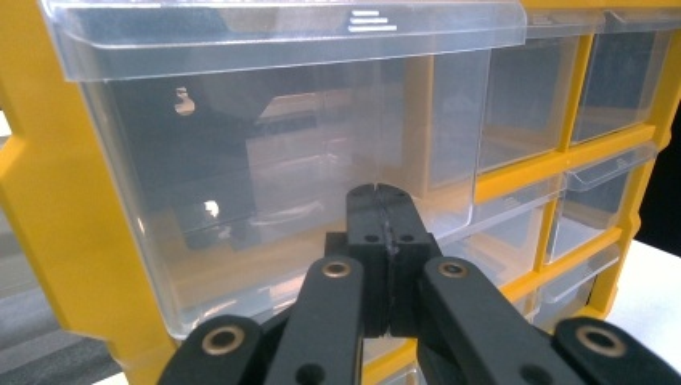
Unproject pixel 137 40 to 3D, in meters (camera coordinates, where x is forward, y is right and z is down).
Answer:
(0.063, -0.037, -0.028)

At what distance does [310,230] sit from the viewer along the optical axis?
0.15 m

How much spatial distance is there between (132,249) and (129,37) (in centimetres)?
6.3

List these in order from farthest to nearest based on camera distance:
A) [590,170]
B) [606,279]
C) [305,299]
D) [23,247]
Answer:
[606,279] → [590,170] → [23,247] → [305,299]

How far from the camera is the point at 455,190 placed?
183 millimetres

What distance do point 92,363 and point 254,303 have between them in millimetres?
1531

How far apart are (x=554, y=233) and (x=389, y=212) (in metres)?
0.21

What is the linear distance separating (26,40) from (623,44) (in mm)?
294

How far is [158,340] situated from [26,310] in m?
1.93

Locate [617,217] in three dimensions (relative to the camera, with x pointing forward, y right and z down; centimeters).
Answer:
(31.5, 25.2, 2.2)

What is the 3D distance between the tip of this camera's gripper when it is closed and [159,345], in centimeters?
8.3

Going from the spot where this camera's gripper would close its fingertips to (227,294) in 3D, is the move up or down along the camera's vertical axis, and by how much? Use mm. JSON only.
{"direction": "down", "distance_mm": 30}

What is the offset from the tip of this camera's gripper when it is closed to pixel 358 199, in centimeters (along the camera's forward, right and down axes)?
(1.1, -0.3, -0.5)

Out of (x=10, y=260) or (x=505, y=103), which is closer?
(x=505, y=103)

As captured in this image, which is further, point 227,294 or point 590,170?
point 590,170

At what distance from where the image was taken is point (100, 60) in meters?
0.06

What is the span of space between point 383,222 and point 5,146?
0.10 meters

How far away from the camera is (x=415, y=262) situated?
0.281 ft

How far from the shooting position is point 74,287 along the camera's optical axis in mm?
96

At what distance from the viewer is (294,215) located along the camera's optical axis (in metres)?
0.14

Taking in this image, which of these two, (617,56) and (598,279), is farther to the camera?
(598,279)

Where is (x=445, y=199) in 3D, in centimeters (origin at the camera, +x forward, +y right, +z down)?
(18.2, 5.5, 0.4)

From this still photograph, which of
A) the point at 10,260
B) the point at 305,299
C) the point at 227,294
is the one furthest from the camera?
the point at 10,260

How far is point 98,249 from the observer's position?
0.10m

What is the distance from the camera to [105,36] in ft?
0.20

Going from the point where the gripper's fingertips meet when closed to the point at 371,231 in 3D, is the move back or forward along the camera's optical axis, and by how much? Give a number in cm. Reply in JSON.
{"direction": "back", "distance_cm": 2.2}

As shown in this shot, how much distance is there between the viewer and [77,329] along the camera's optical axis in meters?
0.10
